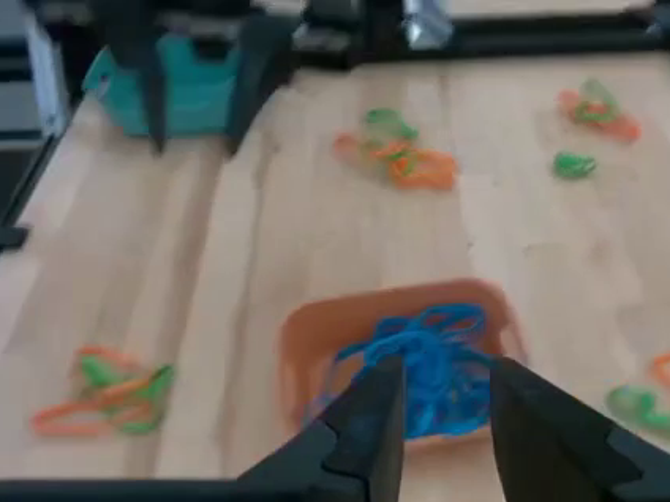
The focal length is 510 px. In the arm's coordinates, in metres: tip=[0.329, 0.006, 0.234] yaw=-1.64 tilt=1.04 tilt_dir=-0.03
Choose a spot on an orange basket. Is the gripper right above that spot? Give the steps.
Orange basket: pixel (329, 324)
Where the gripper would land: below the image
Error right in the image ≈ -0.078 m
Error up in the image ≈ 0.151 m
Image right, in the arm's axes = (cos(yaw), sin(yaw)) = (cos(-1.64), sin(-1.64)) = (-0.069, -0.998)
Image up, in the arm's axes = (-sin(yaw), cos(yaw)) = (0.998, -0.069)
Move = error right * image right + error up * image up = -0.078 * (-0.069, -0.998) + 0.151 * (0.998, -0.069) = (0.156, 0.067) m
Goal = tip + move = (0.329, 0.006) + (0.156, 0.067) = (0.485, 0.073) m
Distance to move = sqrt(0.156^2 + 0.067^2) = 0.170 m
Lined up (within 0.02 m)? 0.170 >= 0.02, so no
